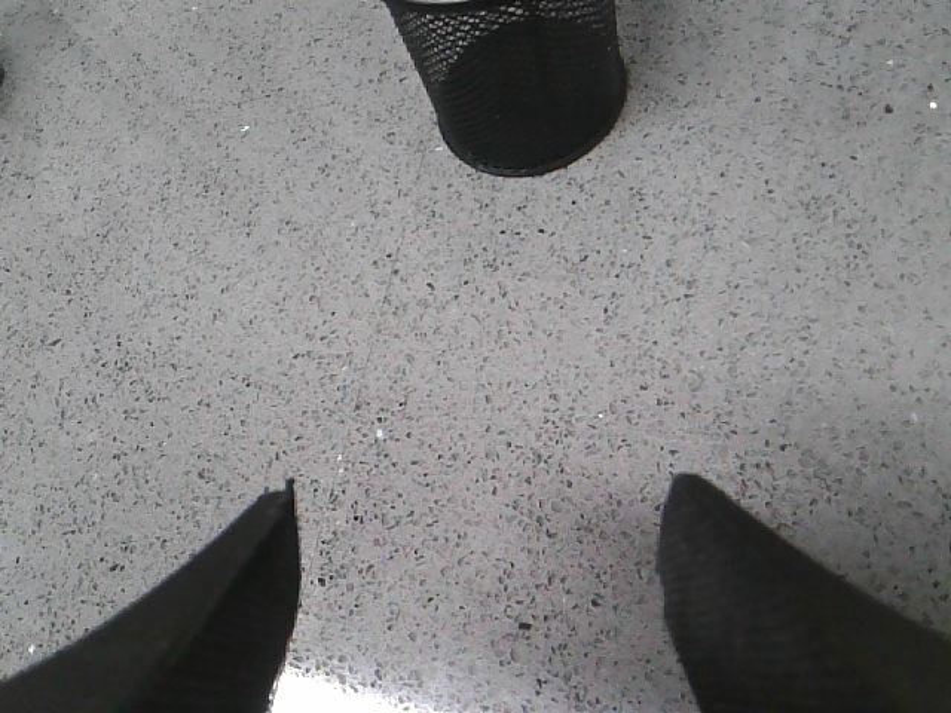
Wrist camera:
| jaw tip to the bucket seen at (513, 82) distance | 18.9cm |
